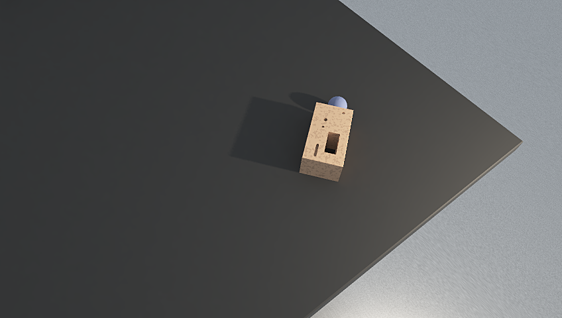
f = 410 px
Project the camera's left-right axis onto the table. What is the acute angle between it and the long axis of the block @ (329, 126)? ~77°.
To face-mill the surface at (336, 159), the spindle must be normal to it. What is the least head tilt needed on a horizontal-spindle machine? ~90°.
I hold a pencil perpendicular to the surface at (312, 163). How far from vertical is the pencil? ~89°.
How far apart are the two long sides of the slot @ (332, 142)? ~0.02 m.
